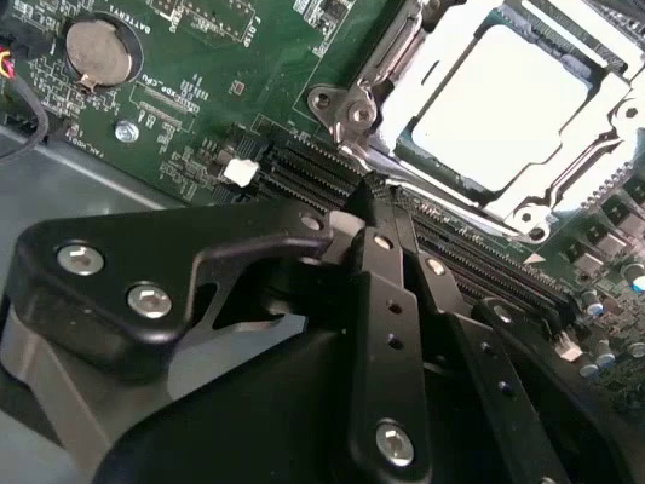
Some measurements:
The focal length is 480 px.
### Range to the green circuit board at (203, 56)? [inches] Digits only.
6.0

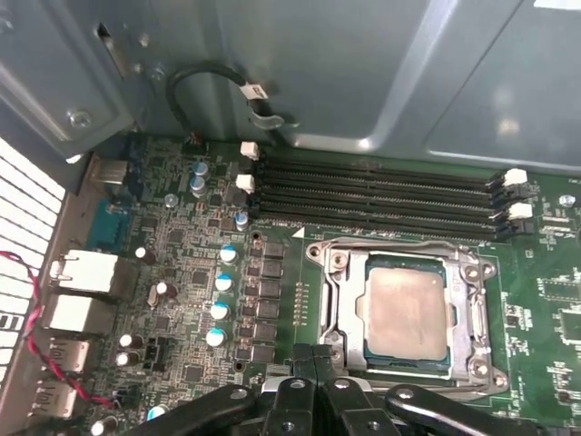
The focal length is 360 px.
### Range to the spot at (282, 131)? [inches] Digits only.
8.2

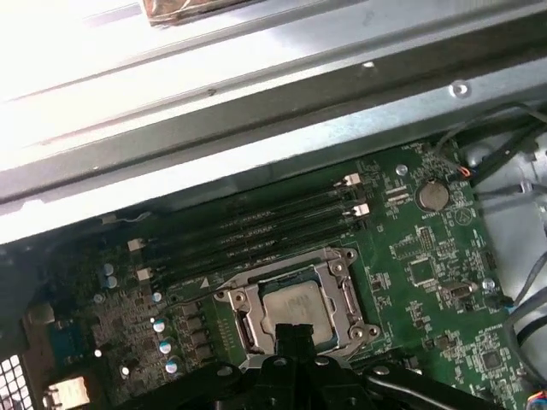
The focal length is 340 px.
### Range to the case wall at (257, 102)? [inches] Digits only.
3.4

